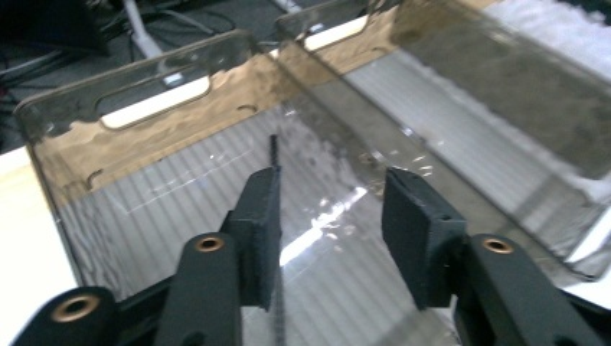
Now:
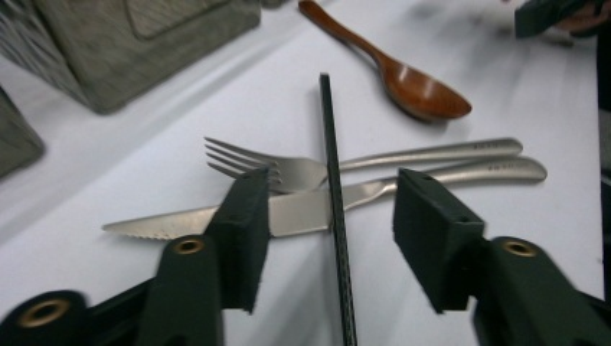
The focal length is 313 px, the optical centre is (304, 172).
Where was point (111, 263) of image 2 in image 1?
out of view
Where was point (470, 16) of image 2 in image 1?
out of view
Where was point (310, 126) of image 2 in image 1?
out of view
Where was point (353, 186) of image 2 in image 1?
out of view
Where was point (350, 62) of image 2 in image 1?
out of view
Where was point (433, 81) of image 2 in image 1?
out of view
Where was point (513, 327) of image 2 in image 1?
on the gripper
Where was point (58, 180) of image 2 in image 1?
out of view
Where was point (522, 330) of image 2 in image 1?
on the gripper
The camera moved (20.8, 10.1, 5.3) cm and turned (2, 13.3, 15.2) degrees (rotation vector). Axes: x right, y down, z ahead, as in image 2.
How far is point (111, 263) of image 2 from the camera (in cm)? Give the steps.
Match in image 1: out of view, so can't triangulate
Depth: about 12.6 cm
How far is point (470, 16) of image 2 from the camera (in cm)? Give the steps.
Match in image 1: out of view, so can't triangulate
Depth: about 30.7 cm
